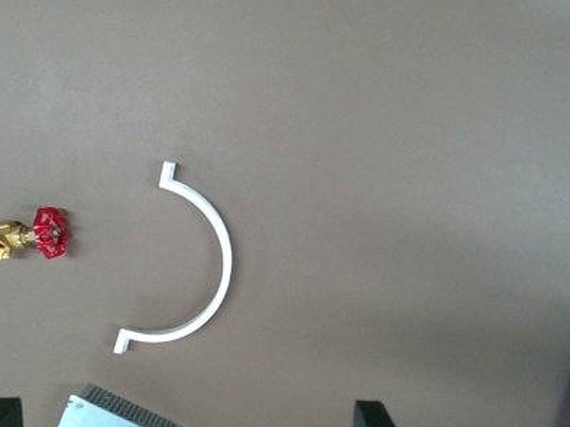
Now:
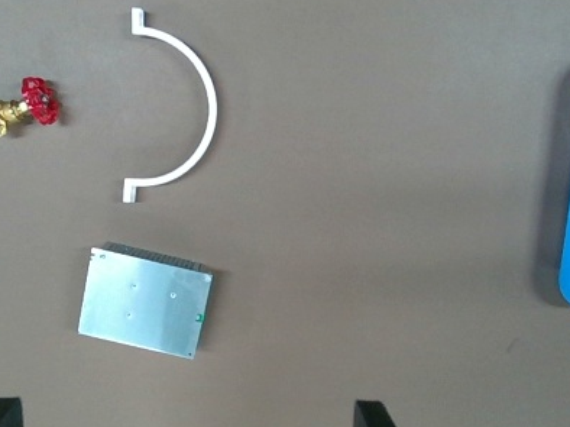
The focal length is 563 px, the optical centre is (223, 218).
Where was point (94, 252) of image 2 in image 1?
[73, 399]
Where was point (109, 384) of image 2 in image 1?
out of view
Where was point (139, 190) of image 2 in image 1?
[133, 343]
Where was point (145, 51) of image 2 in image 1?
[169, 202]
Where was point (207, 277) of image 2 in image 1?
out of view
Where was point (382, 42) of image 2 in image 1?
[413, 243]
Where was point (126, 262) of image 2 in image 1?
[103, 417]
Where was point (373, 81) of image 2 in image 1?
[397, 280]
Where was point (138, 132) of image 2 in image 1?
[144, 280]
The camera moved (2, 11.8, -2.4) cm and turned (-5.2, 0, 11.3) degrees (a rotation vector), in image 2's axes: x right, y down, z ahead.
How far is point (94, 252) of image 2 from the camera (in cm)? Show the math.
Match in image 1: (73, 399)
Lens distortion: small
Without the rotation = (73, 399) rotated by (5.2, 0, -11.3) degrees = (109, 369)
Disparity in y = 369 - 252 = 117 px
Pixels from centre = 369 - 218 = 151 px
Depth = (focal length × move down - pixels from centre × move ahead) / disparity = (563 × 11.8 - 151 × (-2.4)) / 117 = (6643.4 - (-362.4)) / 117 = 7005.8 / 117 = 59.9 cm
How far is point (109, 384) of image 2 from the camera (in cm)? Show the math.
Match in image 1: out of view, so can't triangulate
Depth by eye ≈ 65.5 cm
